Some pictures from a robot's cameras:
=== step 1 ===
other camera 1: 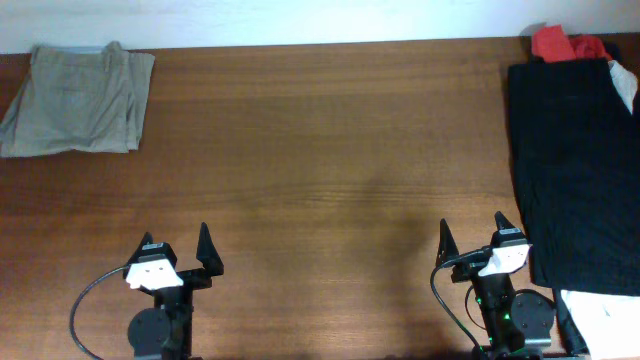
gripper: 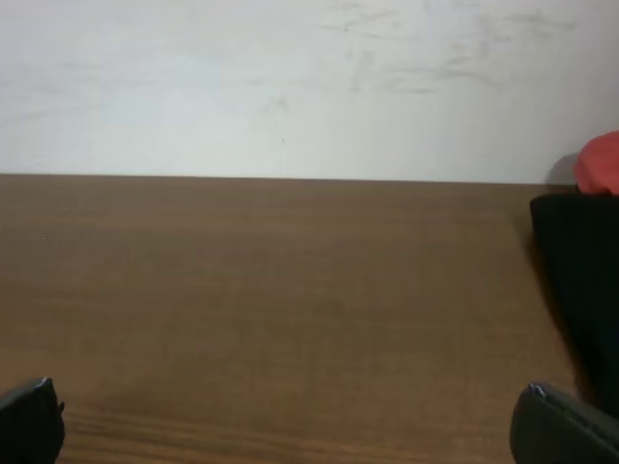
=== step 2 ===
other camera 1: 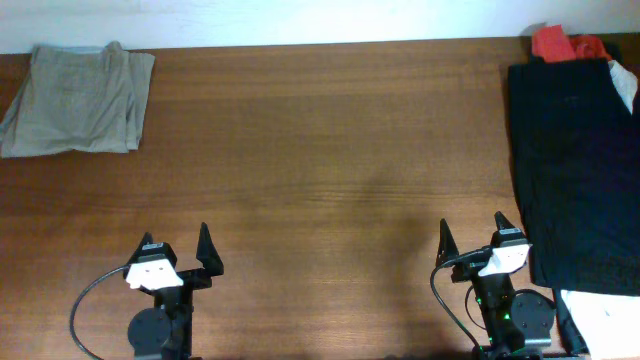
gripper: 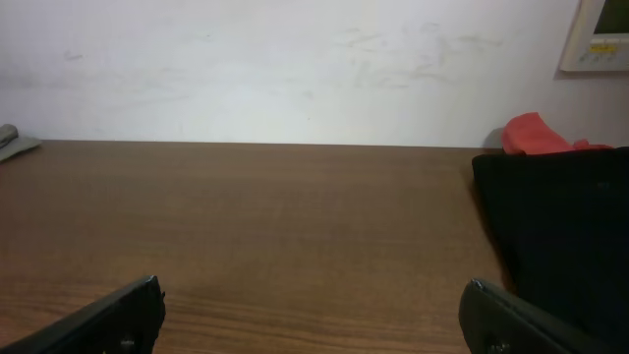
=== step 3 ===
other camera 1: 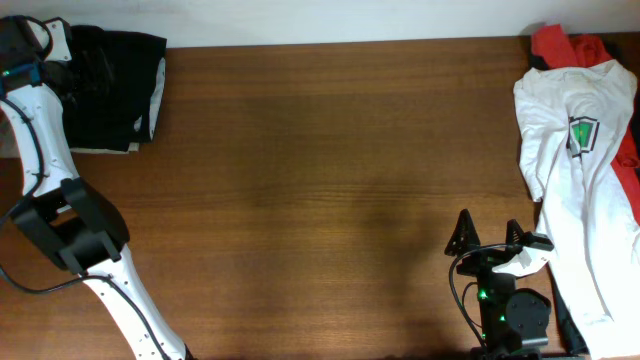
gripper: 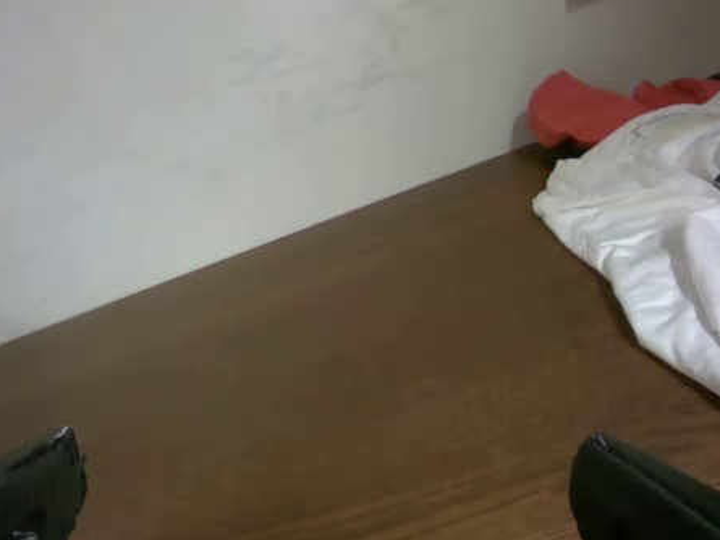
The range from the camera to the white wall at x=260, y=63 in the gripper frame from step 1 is 57.5 centimetres.
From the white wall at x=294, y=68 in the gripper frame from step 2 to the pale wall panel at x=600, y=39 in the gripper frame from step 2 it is 48.8 centimetres.
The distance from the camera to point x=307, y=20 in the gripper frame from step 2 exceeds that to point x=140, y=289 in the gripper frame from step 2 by 45.9 centimetres.
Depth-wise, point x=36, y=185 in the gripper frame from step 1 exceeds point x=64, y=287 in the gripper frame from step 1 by 20.2 centimetres.
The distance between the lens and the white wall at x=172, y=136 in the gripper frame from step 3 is 56.6 centimetres.
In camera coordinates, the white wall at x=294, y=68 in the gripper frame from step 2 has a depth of 57.9 centimetres.
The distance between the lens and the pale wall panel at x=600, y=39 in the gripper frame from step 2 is 49.3 centimetres.
